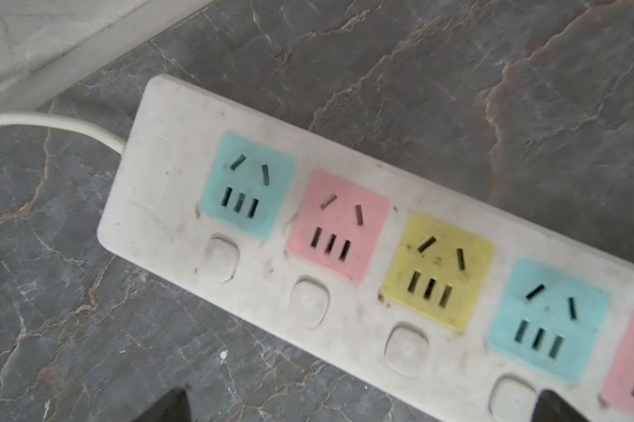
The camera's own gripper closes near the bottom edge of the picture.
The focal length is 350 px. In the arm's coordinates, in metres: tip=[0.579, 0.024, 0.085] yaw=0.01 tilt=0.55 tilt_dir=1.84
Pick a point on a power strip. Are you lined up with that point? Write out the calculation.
Power strip: pixel (361, 293)
Where the gripper would land: (385, 351)
Gap right in the image: about -0.010 m
Gap up in the image: about 0.021 m
Image right, in the arm's axes = (cos(yaw), sin(yaw)) = (cos(0.01), sin(0.01)) = (1.000, 0.010)
Image up, in the arm's axes = (-sin(yaw), cos(yaw)) = (-0.010, 1.000)
Move = gap right * image right + gap up * image up = -0.010 * (1.000, 0.010) + 0.021 * (-0.010, 1.000) = (-0.010, 0.021) m
New position = tip + move = (0.579, 0.024) + (-0.010, 0.021) = (0.569, 0.045) m
Distance to move = sqrt((-0.010)^2 + 0.021^2) = 0.023 m
Lined up (within 0.02 m)? 0.023 >= 0.02, so no
